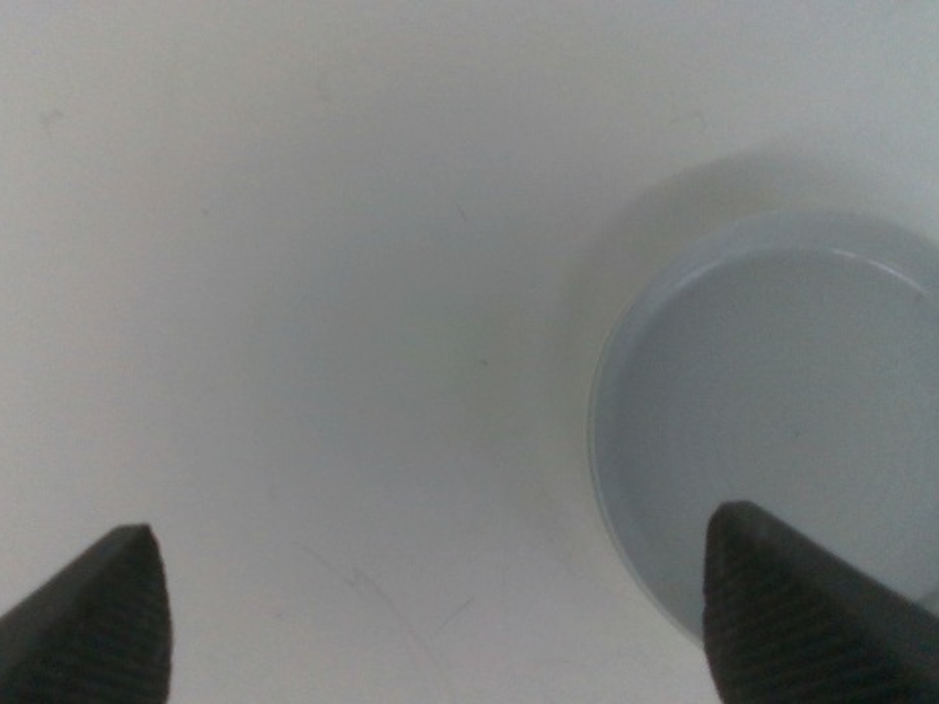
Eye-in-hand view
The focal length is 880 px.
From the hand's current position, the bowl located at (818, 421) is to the right.
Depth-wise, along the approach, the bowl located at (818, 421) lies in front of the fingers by 22.4 cm.
